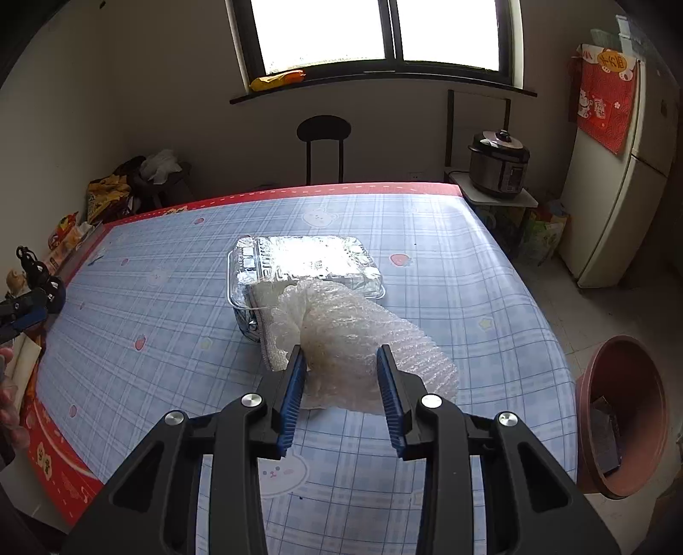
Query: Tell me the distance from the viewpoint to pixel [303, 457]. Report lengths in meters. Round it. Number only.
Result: 0.20
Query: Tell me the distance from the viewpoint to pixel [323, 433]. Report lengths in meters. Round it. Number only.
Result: 0.21
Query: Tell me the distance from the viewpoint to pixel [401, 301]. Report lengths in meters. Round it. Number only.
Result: 0.30
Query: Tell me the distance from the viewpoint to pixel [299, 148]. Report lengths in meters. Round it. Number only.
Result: 1.18
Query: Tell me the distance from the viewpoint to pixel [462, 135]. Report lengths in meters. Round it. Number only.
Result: 1.09
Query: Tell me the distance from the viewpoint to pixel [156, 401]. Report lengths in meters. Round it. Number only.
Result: 0.24
